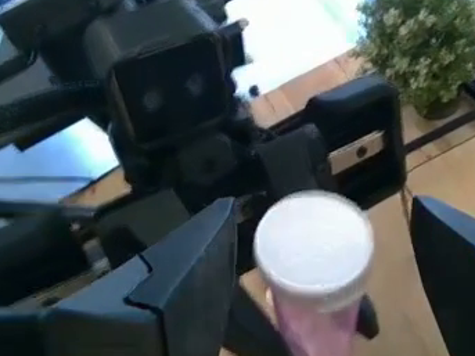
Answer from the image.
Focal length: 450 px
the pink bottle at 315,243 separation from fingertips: 1.0 cm.
